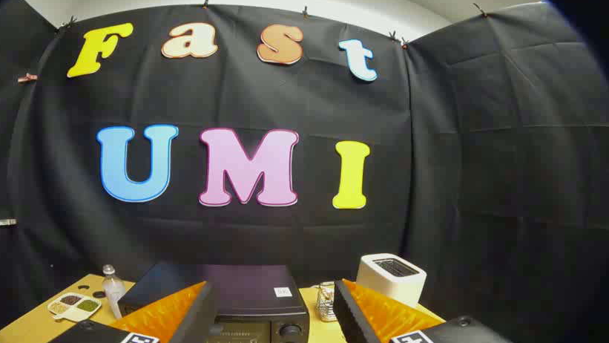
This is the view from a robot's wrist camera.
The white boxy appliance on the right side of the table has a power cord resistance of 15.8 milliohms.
Pixel column 466, row 223 or the toaster oven at pixel column 245, row 312: which one is nearer the camera?
Answer:
the toaster oven at pixel column 245, row 312
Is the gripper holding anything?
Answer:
No, the gripper is open and nothing is between its fingers.
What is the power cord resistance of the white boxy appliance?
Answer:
15.8 milliohms
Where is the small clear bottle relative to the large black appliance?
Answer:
To its left, on the table
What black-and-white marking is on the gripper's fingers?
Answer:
Square fiducial-style tags
distance camera the spot at pixel column 391, row 278
Answer:
501 mm
